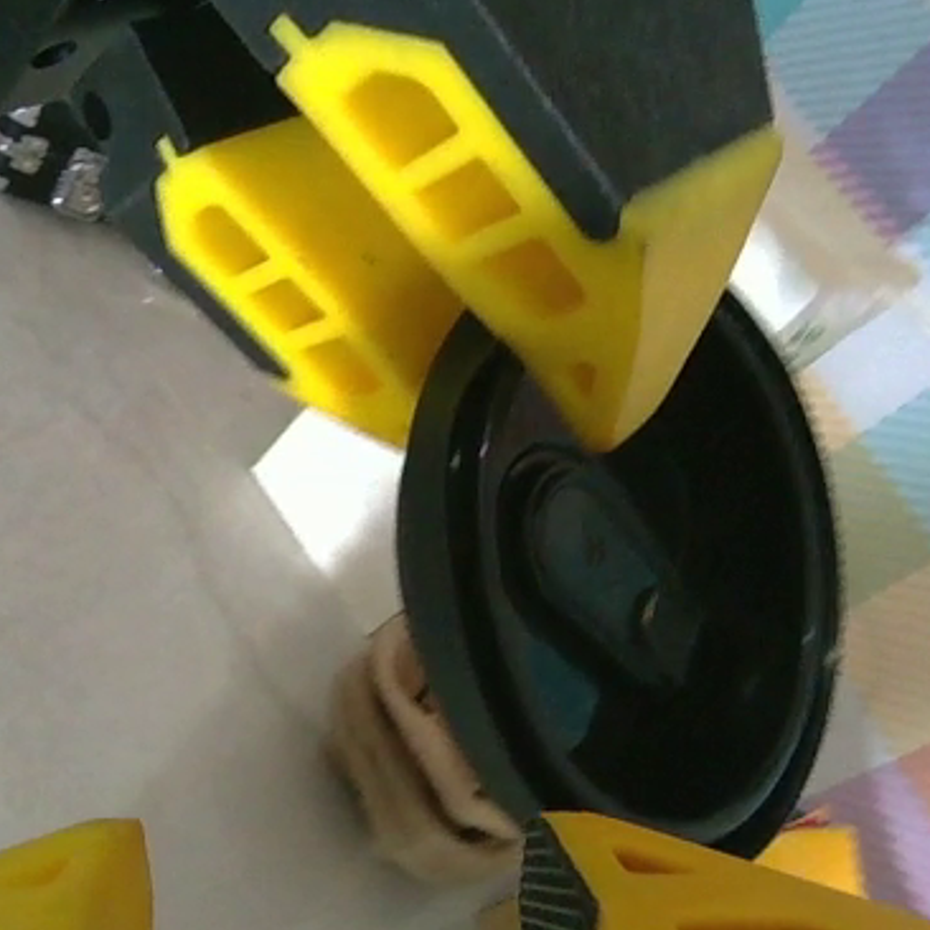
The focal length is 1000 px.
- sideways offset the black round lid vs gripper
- Right by 0.04 meters
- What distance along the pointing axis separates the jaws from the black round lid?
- 0.06 meters
